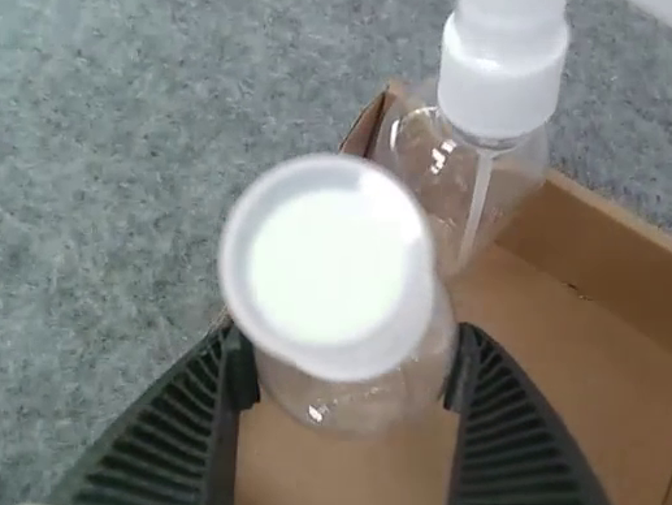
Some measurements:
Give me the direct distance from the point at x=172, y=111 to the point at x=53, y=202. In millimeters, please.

57 mm

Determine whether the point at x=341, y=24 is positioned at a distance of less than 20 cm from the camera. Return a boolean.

False

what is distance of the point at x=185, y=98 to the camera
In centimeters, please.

24.1 cm

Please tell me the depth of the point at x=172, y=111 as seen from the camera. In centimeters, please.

23.7 cm

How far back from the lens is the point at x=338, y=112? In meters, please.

0.246 m

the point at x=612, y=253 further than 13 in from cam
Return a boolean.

False

